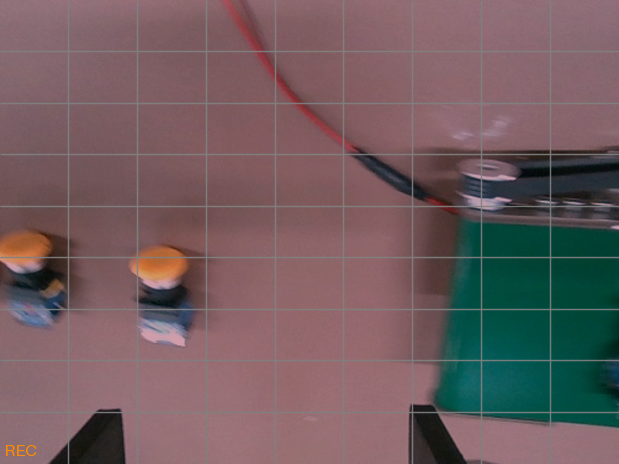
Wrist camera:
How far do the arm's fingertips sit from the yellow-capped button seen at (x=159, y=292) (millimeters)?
approximately 234 mm
